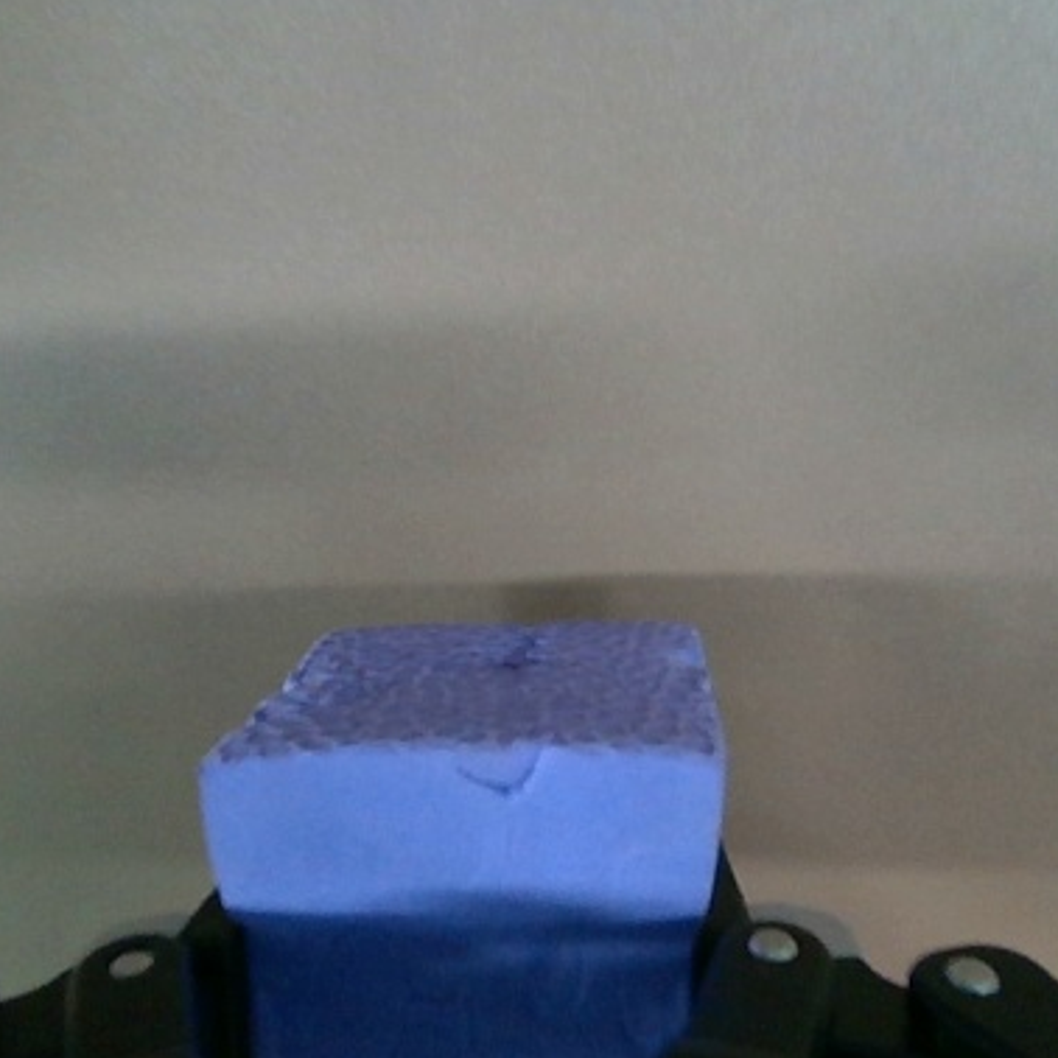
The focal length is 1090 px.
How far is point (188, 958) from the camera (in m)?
0.11
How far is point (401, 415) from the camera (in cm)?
21.2
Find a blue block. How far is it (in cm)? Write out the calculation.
Location: (460, 821)
Edge pixels: (214, 869), (712, 869)
Size in the image = 712 - 214 = 498 px
Real size ~ 5.3 cm
Distance from the camera = focal length * real size / size in the image = 1090 * 5.3 / 498 = 11.6 cm
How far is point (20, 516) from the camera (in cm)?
22.9
